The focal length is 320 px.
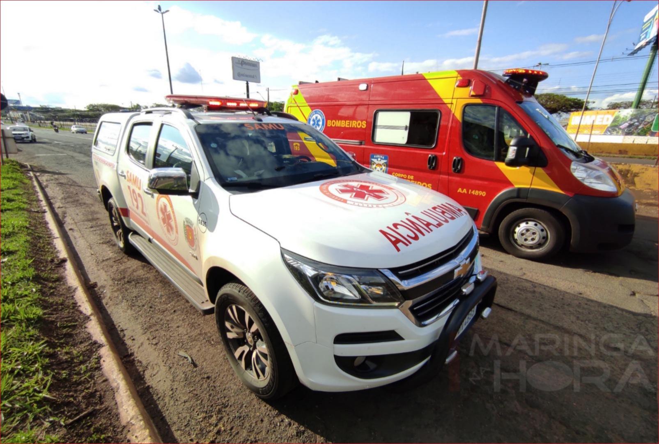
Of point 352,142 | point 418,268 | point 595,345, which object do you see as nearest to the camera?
point 418,268

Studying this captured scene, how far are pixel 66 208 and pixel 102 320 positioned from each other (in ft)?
15.9

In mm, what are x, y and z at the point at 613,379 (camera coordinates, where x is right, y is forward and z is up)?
(2101, 2346, -1161)

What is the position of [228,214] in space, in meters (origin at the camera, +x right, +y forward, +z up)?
(-0.65, 2.06, 0.05)

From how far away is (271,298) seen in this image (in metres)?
1.70

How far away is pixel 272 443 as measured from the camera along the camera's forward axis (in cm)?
186

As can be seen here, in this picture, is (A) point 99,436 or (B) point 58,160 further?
(B) point 58,160

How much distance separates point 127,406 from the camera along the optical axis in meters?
1.97

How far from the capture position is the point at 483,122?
4414 mm

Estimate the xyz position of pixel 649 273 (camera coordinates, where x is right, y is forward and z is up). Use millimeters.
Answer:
(4081, 4043, -657)

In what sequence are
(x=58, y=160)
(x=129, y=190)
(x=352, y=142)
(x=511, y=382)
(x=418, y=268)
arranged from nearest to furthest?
(x=418, y=268) → (x=511, y=382) → (x=129, y=190) → (x=352, y=142) → (x=58, y=160)

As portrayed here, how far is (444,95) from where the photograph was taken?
15.5 feet

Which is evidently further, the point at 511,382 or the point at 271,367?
the point at 511,382

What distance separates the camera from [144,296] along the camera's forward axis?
333 centimetres

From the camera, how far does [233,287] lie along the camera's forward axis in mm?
1974

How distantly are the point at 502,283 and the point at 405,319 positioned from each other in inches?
101

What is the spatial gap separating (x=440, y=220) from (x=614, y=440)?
1.64 meters

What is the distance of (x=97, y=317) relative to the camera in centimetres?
280

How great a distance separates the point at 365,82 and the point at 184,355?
197 inches

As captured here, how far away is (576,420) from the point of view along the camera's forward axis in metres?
2.01

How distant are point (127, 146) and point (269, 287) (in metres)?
3.10

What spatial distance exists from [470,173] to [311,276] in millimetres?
3785

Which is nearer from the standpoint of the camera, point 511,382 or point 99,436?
point 99,436
